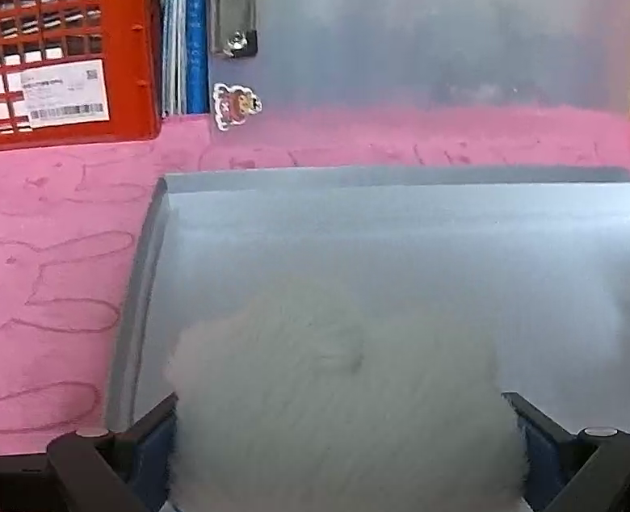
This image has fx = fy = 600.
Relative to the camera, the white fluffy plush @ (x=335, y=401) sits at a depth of 12 centimeters.
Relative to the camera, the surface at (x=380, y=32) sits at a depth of 38 centimeters.
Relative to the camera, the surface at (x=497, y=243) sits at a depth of 29 centimeters.
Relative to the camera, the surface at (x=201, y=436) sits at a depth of 12 centimeters.
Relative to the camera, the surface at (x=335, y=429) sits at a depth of 12 centimeters.
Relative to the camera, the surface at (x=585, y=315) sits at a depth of 25 centimeters.
